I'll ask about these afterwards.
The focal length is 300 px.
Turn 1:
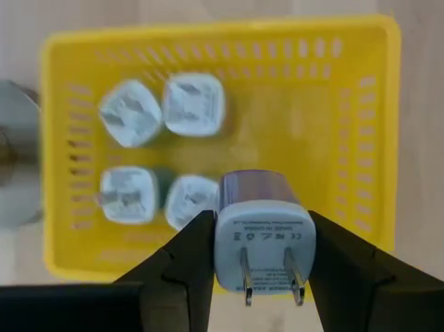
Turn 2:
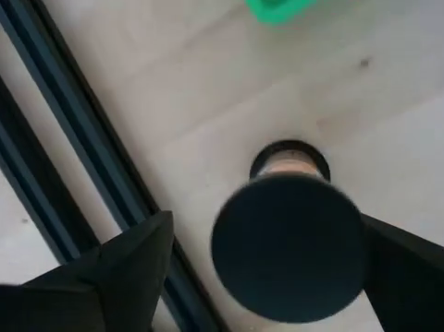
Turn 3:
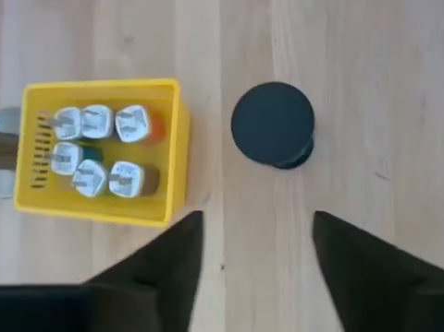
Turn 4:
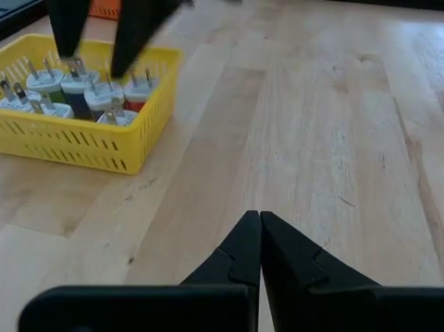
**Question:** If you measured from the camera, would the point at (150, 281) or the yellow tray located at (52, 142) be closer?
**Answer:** point at (150, 281)

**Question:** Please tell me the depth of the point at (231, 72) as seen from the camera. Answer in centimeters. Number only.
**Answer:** 34.6

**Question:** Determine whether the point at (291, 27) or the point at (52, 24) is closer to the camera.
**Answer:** point at (52, 24)

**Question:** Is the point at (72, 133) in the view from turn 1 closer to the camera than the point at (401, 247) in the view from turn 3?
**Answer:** Yes.

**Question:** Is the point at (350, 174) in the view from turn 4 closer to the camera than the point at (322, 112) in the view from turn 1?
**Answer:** No.

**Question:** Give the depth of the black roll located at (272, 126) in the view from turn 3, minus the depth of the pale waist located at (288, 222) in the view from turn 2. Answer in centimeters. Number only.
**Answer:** 7.1

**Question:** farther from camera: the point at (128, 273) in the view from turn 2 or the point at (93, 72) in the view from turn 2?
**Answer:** point at (93, 72) in the view from turn 2

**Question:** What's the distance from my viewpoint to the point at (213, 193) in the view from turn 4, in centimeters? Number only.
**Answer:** 22.2

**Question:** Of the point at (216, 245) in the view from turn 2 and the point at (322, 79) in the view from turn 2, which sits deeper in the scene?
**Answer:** point at (322, 79) in the view from turn 2

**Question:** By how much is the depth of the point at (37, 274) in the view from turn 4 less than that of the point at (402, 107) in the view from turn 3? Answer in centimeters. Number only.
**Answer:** 4.4

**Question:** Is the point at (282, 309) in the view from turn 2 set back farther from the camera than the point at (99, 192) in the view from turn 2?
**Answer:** No.

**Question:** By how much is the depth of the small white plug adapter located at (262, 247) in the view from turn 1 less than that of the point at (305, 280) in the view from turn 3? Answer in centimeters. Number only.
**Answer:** 15.6

